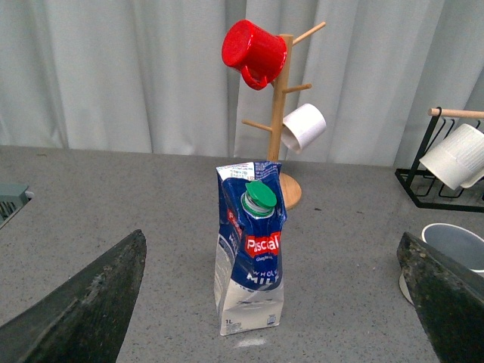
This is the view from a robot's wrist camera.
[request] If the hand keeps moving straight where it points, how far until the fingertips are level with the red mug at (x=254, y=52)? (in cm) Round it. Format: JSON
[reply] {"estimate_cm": 36}
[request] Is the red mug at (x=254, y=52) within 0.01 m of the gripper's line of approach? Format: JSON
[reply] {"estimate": false}
